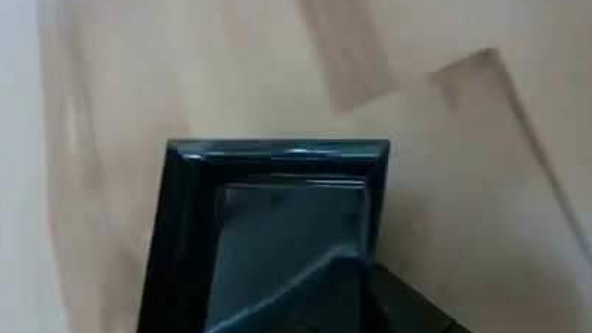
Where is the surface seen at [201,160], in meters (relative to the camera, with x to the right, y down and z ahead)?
(-0.024, -0.001, 0.122)

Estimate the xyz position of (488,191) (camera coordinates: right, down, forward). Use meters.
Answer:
(0.046, 0.006, 0.110)

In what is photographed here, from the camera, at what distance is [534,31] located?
117mm

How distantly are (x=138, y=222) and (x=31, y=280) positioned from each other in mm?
46

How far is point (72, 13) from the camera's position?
0.189 meters

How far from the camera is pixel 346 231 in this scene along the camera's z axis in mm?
112

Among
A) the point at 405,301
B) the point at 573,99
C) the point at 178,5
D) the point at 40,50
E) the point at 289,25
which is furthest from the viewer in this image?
the point at 40,50

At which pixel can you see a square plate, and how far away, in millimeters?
(274, 248), 118 millimeters

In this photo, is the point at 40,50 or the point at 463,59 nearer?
the point at 463,59

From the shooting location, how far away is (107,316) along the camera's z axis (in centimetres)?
14.4

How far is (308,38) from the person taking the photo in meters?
0.143

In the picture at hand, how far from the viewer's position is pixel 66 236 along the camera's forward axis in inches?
6.27

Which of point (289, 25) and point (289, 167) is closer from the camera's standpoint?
point (289, 167)

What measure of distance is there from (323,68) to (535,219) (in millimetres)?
70

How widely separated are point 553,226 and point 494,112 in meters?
0.031

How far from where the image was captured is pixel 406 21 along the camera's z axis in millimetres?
132

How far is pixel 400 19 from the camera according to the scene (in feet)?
0.436

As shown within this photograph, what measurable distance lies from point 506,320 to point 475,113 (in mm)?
50
